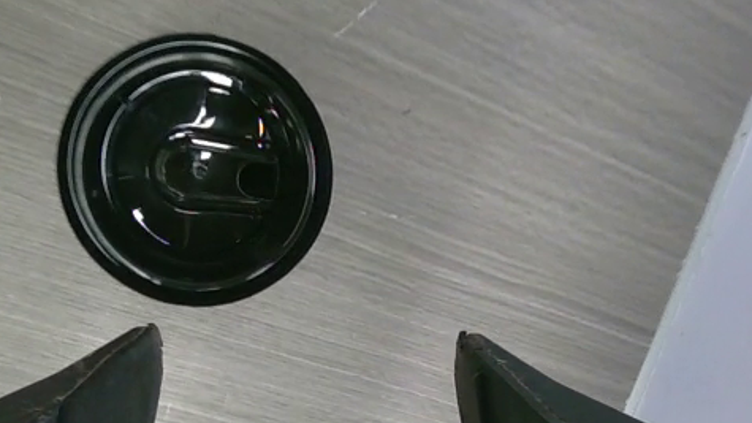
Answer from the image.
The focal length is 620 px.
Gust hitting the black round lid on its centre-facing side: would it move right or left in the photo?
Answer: Left
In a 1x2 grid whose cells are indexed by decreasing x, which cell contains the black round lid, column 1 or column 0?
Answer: Column 1
